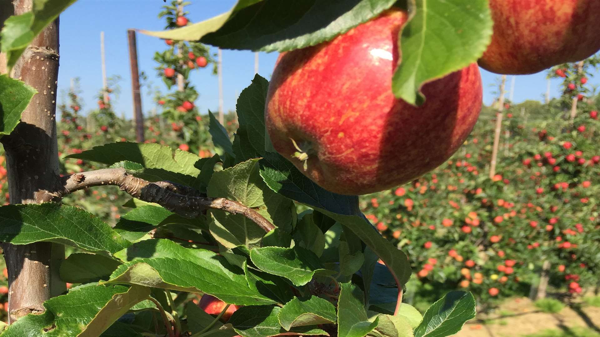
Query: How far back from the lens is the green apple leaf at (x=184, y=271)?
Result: 27.7 centimetres.
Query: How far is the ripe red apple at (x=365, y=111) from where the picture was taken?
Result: 23.1 centimetres.
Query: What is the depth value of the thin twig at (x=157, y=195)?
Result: 30.6 centimetres.
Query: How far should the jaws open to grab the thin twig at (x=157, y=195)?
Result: 1.1 centimetres.
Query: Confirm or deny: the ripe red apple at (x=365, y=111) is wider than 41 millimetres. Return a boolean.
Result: True
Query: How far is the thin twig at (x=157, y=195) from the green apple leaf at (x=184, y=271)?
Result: 5.0 centimetres.
